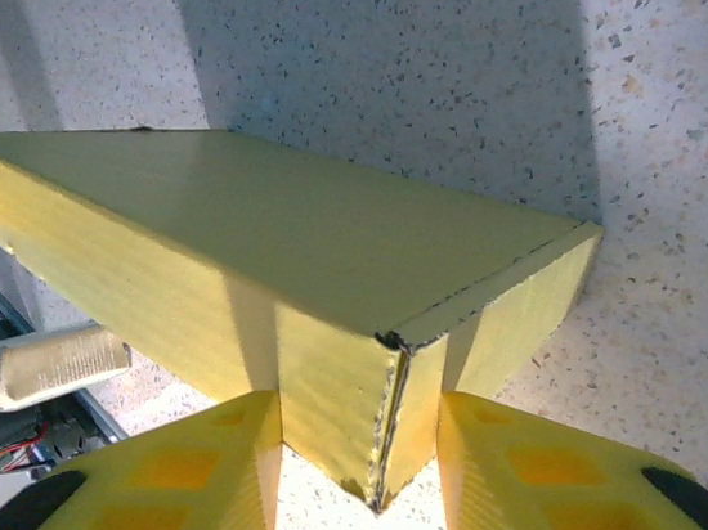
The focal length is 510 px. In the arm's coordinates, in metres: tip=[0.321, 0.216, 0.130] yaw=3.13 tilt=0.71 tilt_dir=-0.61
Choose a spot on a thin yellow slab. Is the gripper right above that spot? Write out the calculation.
Thin yellow slab: at (260, 264)
Going straight down, the gripper lands at: (359, 417)
Offset right in the image ≈ -0.024 m
Offset up in the image ≈ 0.027 m
Image right, in the arm's axes = (cos(yaw), sin(yaw)) = (cos(3.13), sin(3.13)) = (-1.000, 0.012)
Image up, in the arm's axes = (-sin(yaw), cos(yaw)) = (-0.012, -1.000)
Move = offset right × image right + offset up × image up = -0.024 × (-1.000, 0.012) + 0.027 × (-0.012, -1.000) = (0.024, -0.027) m
Target = tip + move = (0.321, 0.216) + (0.024, -0.027) = (0.345, 0.189) m
Length of the move = √(0.024² + (-0.027)²) = 0.036 m
Lined up (within 0.02 m)? 0.036 ≥ 0.02, so no
